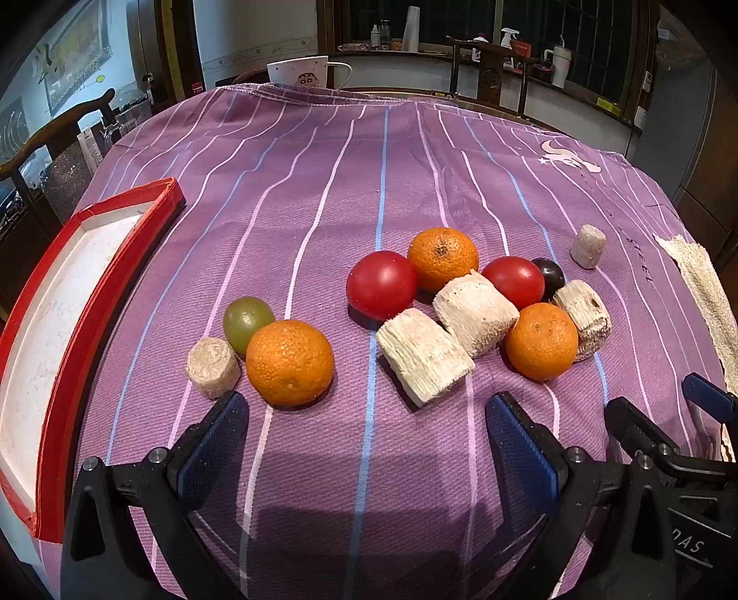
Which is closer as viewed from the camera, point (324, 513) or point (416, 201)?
point (324, 513)

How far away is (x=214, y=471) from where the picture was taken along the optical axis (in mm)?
73

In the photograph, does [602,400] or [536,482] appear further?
[602,400]

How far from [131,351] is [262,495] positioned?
0.370 ft

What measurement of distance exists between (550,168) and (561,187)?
47mm

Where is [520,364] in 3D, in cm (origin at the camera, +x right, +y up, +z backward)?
(6.6, -2.3, -10.8)

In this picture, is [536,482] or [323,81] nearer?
[536,482]

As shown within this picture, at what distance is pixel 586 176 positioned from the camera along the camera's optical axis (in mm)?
250

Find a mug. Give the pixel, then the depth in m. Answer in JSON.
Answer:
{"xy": [302, 72], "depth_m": 0.312}

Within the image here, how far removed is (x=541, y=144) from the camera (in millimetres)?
337

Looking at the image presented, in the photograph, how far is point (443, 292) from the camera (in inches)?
4.65

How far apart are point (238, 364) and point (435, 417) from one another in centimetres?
8.8

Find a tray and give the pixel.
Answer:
[69,296]

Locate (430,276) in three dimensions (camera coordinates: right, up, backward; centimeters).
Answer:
(2.8, 1.6, -12.7)

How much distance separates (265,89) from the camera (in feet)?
1.056

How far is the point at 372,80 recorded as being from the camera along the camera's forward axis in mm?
1146

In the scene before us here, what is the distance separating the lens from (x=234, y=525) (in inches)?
3.09

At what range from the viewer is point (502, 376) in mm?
114

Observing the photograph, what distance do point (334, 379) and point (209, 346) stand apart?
0.057 meters
